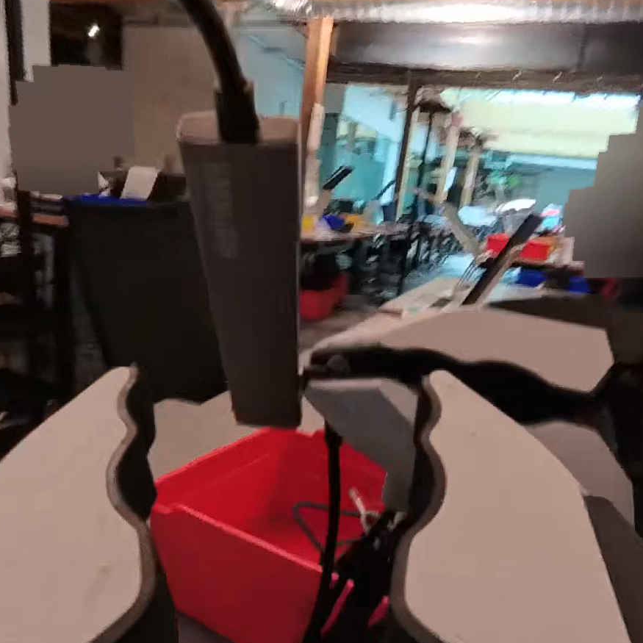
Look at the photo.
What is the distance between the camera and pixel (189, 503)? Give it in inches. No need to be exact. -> 18 in
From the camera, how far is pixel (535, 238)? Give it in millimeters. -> 4288 mm
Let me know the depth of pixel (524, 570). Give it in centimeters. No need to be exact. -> 7 cm
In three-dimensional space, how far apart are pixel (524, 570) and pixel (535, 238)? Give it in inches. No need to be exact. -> 176 in
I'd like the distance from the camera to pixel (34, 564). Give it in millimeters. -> 72 mm
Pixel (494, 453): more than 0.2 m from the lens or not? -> no
